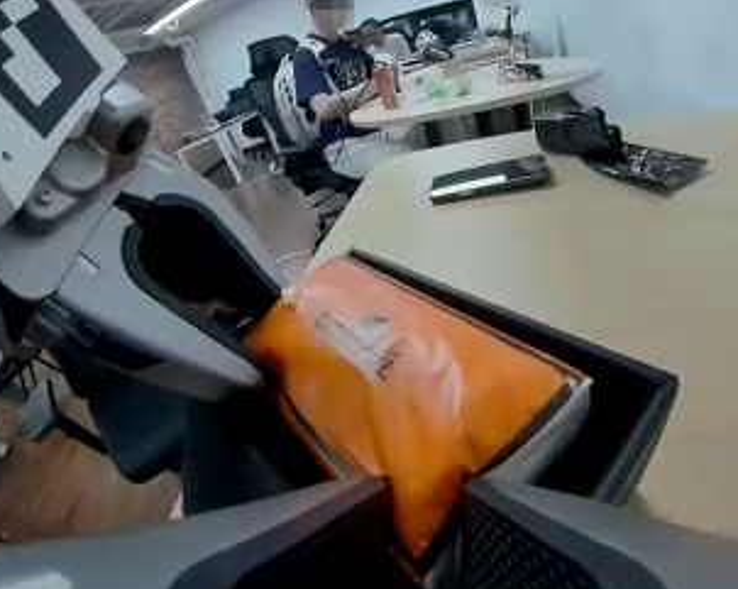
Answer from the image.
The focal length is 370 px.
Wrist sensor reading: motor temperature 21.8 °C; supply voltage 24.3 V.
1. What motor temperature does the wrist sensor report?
21.8 °C
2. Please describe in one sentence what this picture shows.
A gripper holds an orange packet at a black open box on a light wooden table, while a person sits at another table in the background of an office-like room.
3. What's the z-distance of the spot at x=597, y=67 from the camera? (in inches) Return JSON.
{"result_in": 39.4}
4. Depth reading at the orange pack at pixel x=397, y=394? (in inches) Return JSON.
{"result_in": 4.9}
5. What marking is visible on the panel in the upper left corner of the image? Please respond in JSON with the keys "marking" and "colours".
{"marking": "a blocky, square-patterned marker", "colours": ["black", "white"]}
